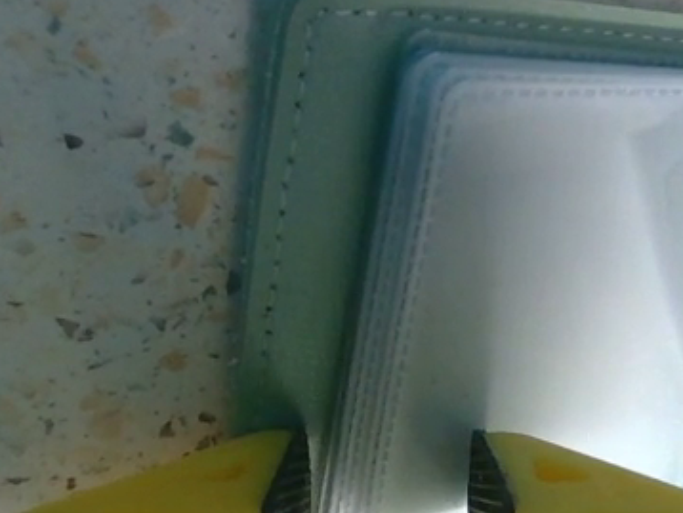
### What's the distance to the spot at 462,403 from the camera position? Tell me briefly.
Roughly 9.3 centimetres from the viewpoint.

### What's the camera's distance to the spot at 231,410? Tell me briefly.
Roughly 9.3 centimetres from the viewpoint.

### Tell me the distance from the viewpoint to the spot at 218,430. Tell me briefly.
It's 9.4 centimetres away.

